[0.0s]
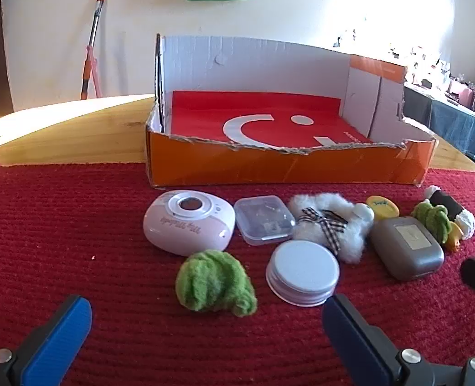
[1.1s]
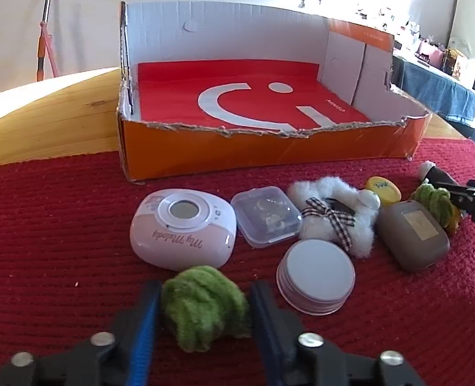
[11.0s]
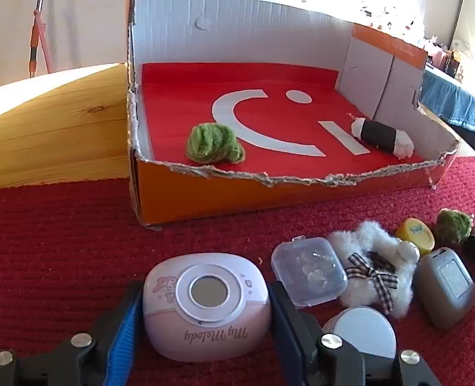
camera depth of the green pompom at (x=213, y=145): 18.4 cm
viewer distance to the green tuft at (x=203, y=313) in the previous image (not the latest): 9.8 cm
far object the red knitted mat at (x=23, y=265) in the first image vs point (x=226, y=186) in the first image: Point (x=226, y=186) in the first image
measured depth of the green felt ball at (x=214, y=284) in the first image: 11.6 cm
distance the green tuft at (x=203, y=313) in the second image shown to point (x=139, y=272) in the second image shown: 4.9 cm
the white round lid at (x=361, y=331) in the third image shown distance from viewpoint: 10.5 cm
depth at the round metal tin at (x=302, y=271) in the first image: 12.9 cm
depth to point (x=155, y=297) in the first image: 13.0 cm
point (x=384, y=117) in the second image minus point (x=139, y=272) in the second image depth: 14.2 cm
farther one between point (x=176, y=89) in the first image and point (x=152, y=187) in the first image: Point (x=176, y=89) in the first image
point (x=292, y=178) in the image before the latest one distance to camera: 19.8 cm
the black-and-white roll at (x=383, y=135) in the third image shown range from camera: 23.7 cm
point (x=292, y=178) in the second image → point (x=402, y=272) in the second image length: 10.0 cm
